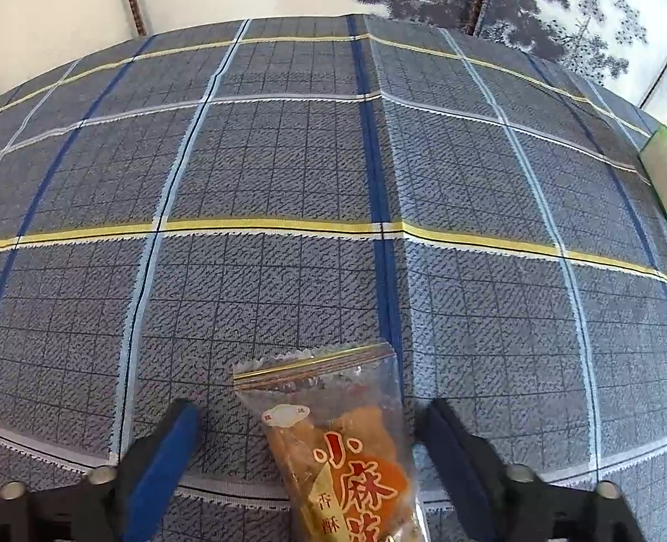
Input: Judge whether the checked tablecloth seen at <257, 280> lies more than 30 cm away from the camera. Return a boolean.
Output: false
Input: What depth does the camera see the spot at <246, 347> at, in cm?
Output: 12.4 cm
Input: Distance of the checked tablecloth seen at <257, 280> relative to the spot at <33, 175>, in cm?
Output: 20.0 cm
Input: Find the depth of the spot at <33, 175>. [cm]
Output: 17.0 cm
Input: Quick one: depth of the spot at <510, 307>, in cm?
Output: 13.9 cm
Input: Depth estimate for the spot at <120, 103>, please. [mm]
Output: 205 mm
